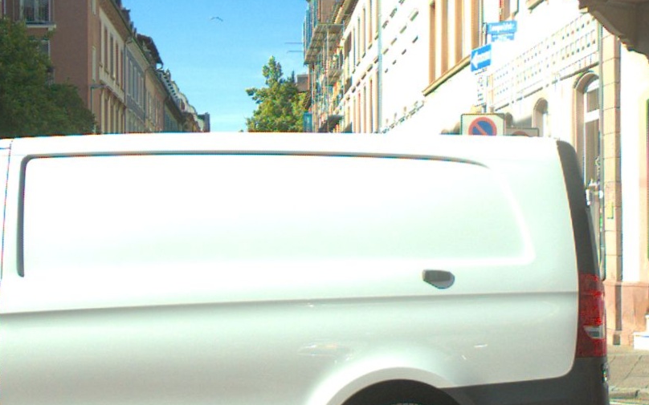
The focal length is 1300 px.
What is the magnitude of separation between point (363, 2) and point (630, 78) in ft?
123

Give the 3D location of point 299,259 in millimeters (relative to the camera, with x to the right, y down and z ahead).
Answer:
(-118, 254, 6028)

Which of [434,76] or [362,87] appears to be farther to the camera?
[362,87]

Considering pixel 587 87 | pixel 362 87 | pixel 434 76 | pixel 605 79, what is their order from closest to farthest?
pixel 605 79 < pixel 587 87 < pixel 434 76 < pixel 362 87

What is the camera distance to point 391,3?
43.3 meters

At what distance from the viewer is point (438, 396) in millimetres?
6066

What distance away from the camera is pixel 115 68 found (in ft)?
217

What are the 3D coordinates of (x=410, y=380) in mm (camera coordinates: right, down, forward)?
(387, 773, 5881)

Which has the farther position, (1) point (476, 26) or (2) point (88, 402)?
(1) point (476, 26)

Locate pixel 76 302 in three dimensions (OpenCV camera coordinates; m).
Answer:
(-1.16, 0.45, 6.05)

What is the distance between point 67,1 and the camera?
178ft

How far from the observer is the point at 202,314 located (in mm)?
5981

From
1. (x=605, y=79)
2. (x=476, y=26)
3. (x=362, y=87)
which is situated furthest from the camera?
(x=362, y=87)

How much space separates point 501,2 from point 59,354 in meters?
19.6

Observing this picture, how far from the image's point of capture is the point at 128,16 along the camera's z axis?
71.8 meters

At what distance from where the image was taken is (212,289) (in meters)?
6.00

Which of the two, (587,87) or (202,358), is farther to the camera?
(587,87)

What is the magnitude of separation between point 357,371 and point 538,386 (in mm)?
820

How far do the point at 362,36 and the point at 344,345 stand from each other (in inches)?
1911

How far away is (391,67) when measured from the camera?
143 feet

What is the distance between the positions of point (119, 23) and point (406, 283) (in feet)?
205

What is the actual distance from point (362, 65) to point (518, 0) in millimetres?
31652

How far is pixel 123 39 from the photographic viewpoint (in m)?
70.6
